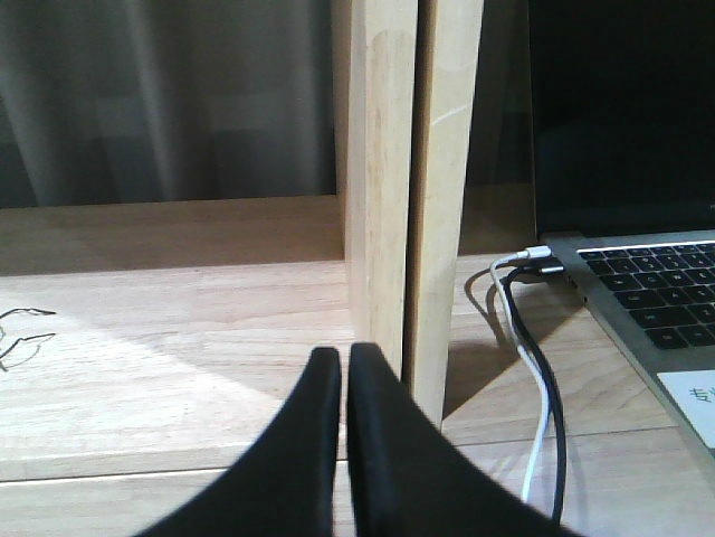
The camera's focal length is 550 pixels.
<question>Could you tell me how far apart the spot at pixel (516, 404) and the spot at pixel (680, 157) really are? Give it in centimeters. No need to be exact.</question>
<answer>Close to 27 cm.</answer>
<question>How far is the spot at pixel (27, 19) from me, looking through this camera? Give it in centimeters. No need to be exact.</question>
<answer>It's roughly 52 cm from the lens.</answer>
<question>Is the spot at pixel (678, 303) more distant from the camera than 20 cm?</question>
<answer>Yes.</answer>
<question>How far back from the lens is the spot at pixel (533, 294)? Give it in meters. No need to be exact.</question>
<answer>0.40 m, roughly.</answer>
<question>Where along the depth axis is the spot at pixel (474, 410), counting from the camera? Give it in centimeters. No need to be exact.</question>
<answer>Looks like 30 cm.</answer>
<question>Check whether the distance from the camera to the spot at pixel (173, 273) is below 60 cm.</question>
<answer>Yes.</answer>
